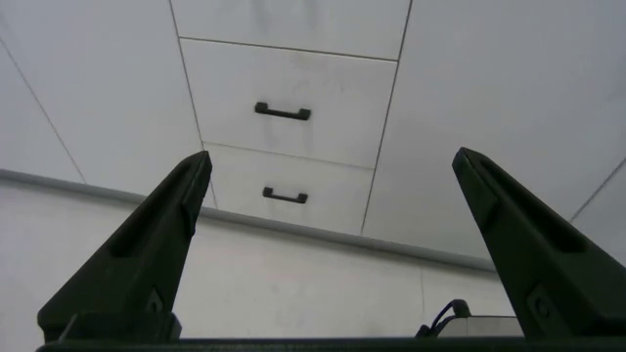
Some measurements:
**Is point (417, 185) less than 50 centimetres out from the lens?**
No

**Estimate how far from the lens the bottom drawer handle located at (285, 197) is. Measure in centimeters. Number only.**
71.7

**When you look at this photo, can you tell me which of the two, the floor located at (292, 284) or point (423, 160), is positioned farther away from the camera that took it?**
floor located at (292, 284)

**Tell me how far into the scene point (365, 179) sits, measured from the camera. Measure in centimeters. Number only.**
66.5

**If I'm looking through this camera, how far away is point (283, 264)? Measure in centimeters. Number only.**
82.4

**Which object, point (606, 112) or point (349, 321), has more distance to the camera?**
point (349, 321)

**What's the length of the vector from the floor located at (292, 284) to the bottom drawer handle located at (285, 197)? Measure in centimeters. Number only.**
22.8

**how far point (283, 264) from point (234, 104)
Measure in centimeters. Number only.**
42.2

